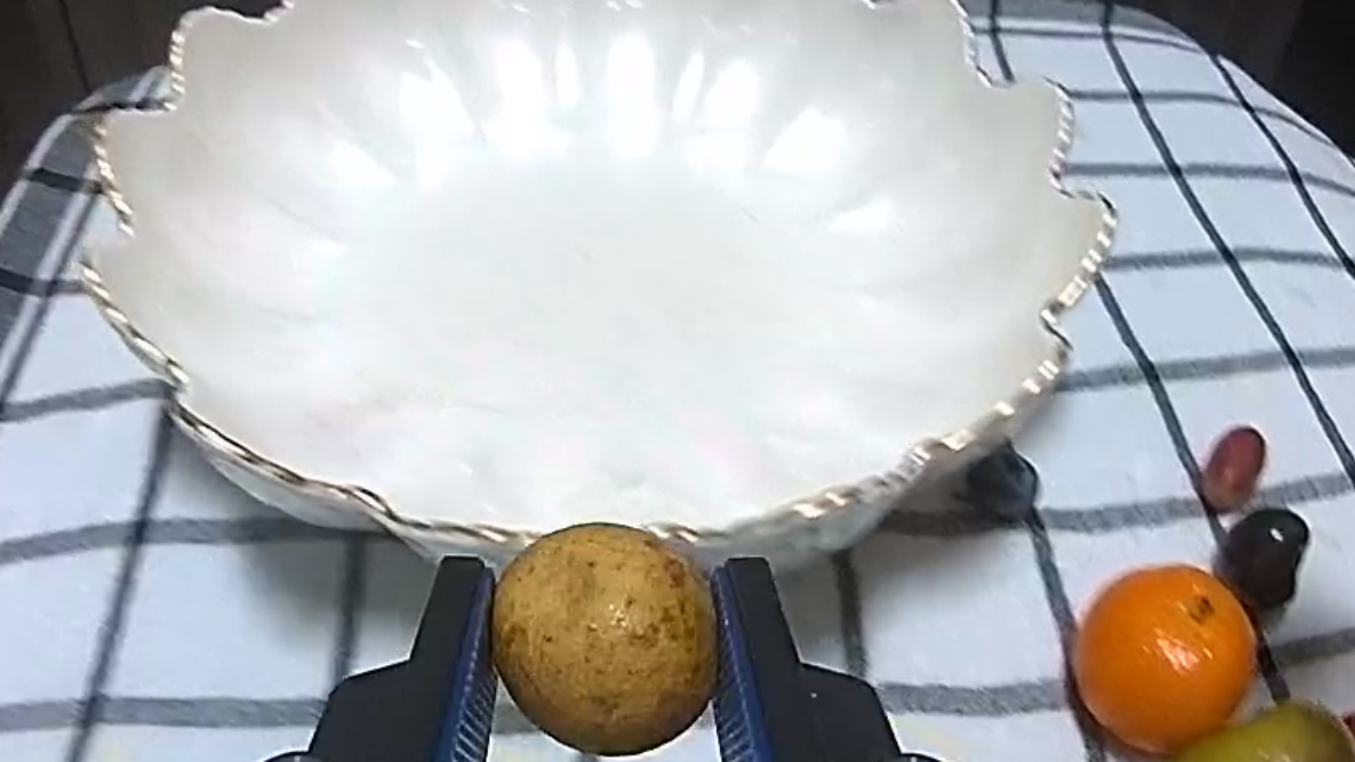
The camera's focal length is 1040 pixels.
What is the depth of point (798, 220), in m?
0.344
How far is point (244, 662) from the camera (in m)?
0.230
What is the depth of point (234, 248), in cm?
29.6
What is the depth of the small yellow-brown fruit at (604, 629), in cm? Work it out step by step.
Real size ≈ 2.6 cm
Endpoints: (604, 525), (604, 754)
Size in the image = 754 − 525 = 229 px
Depth = focal length × real size / size in the image = 1040 × 2.6 / 229 = 11.8 cm
